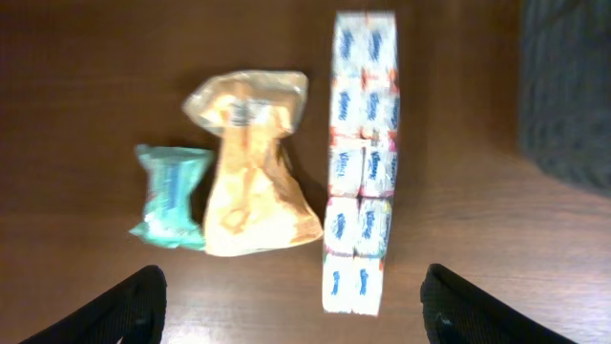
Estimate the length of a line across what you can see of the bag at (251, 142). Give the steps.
Physical span ≈ 20.4 cm
Edges: (242, 71), (265, 250)
Apparent span = sqrt((265 - 242)^2 + (250 - 71)^2) = 180 px
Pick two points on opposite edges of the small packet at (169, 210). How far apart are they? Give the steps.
Physical span ≈ 11.5 cm
Edges: (167, 248), (175, 147)
Apparent span = sqrt((175 - 167)^2 + (248 - 147)^2) = 101 px
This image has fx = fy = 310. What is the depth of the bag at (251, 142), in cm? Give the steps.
Distance from the camera = focal length * physical span / apparent span = 310 * 20.4 / 180 = 35.1 cm
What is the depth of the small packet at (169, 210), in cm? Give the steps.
Distance from the camera = focal length * physical span / apparent span = 310 * 11.5 / 101 = 35.3 cm
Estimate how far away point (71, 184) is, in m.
0.409
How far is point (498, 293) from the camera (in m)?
0.329
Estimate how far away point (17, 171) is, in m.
0.423
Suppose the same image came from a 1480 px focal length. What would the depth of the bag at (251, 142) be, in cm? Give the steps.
Distance from the camera = focal length * physical span / apparent span = 1480 * 20.4 / 180 = 167.7 cm
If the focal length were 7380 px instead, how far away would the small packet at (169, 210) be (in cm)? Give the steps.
Distance from the camera = focal length * physical span / apparent span = 7380 * 11.5 / 101 = 840.3 cm
